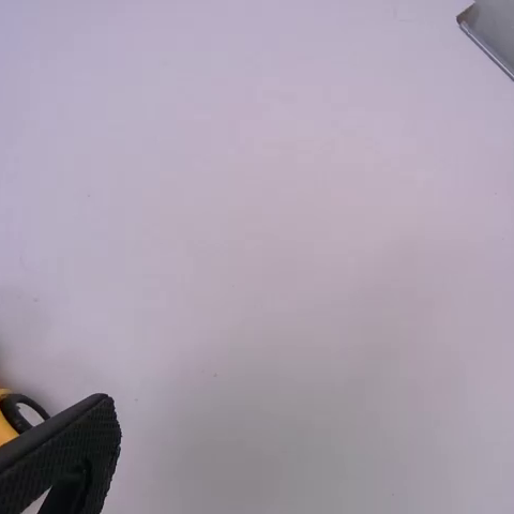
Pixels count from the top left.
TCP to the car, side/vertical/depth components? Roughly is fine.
Left 0.12 meters, down 0.05 meters, forward 0.05 meters.
